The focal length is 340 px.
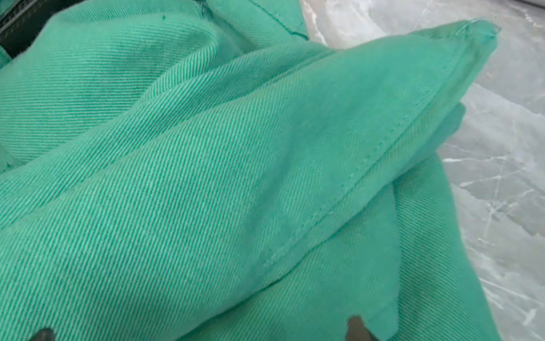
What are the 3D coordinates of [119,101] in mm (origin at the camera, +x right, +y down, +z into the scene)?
(-74, -31, 154)

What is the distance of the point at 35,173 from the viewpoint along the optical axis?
123 mm

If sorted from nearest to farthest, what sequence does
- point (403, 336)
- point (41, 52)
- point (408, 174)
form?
point (41, 52) → point (403, 336) → point (408, 174)

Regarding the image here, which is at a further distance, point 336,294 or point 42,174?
point 336,294

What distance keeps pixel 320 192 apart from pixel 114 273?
89 mm

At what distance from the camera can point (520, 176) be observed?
0.25m

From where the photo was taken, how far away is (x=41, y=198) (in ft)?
0.40

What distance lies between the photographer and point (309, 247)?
153mm

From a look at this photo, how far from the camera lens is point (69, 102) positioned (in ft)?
0.49

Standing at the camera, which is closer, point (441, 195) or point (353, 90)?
point (353, 90)

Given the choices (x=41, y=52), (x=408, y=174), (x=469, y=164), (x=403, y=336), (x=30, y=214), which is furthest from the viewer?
(x=469, y=164)

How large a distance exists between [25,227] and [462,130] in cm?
26.0

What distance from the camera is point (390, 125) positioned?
0.556 feet

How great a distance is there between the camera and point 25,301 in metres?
0.10

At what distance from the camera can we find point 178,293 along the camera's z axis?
11.8 centimetres

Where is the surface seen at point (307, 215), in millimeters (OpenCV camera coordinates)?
(13, 17, 151)

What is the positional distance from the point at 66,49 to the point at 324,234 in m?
0.15

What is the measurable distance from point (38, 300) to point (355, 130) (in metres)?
0.14

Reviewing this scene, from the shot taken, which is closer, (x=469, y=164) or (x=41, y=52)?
(x=41, y=52)

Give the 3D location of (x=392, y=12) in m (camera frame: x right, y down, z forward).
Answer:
(0.090, -0.115, 0.286)

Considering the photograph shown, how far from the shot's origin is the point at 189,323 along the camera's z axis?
124 millimetres

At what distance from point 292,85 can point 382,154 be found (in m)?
0.05

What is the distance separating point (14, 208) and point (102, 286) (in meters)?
0.05
